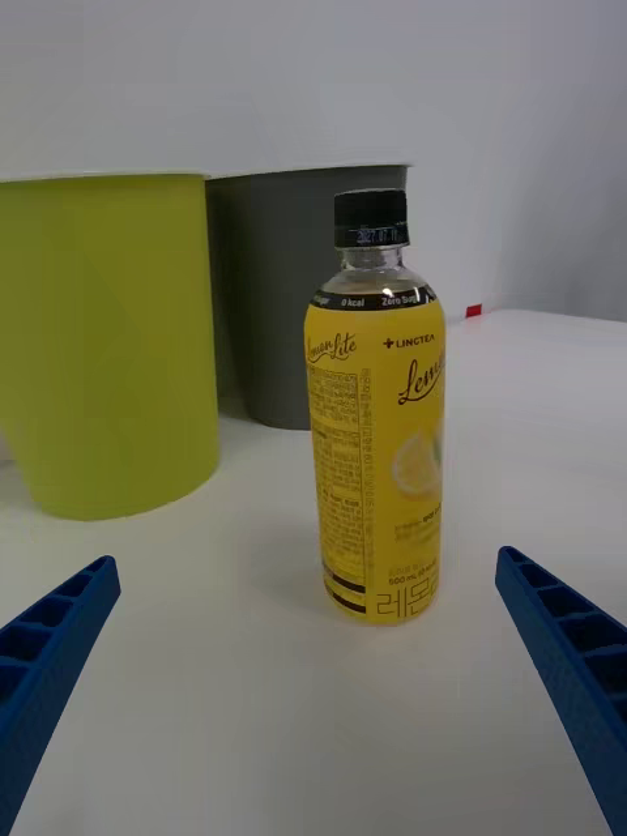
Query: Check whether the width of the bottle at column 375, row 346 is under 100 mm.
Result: Yes
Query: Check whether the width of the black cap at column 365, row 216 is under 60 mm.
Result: Yes
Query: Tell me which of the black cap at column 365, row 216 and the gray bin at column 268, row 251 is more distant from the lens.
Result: The gray bin
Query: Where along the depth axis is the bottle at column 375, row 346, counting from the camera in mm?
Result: 205 mm
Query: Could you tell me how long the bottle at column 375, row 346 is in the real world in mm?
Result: 203 mm
